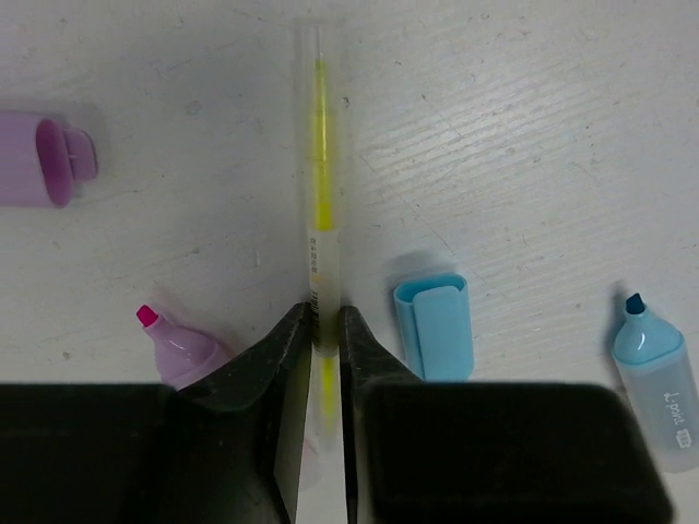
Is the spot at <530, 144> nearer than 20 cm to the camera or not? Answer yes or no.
yes
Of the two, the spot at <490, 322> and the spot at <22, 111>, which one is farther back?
That's the spot at <490, 322>.
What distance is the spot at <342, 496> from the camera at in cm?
Approximately 20.3 cm.
